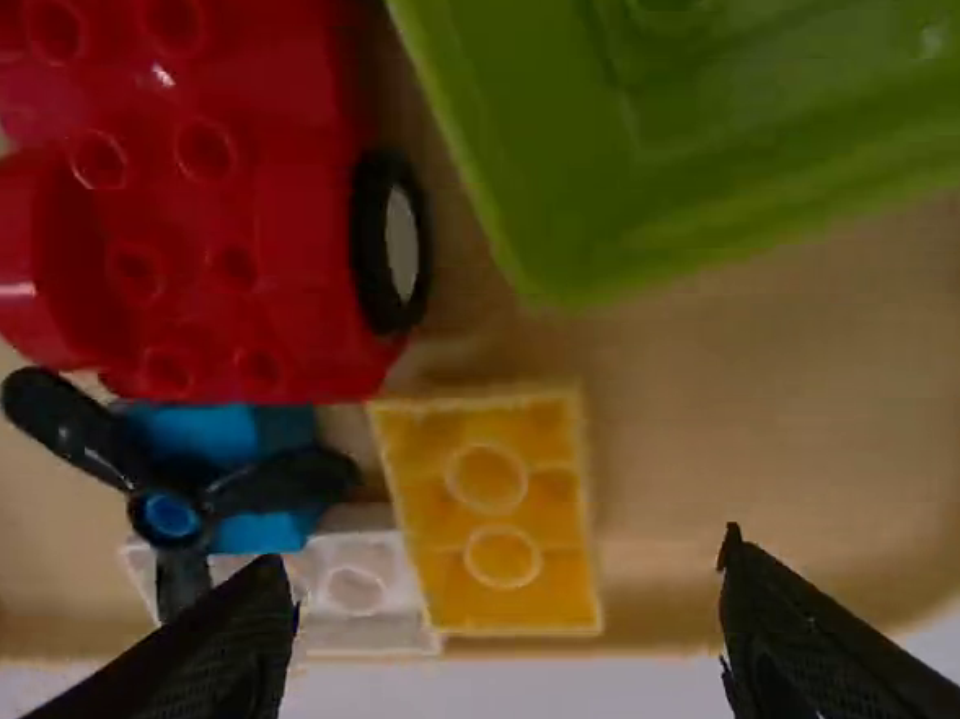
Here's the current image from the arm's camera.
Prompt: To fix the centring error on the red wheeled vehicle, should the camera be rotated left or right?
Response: left

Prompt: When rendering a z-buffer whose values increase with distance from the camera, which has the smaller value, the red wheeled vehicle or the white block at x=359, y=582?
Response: the red wheeled vehicle

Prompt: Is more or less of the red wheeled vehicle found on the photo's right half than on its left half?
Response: less

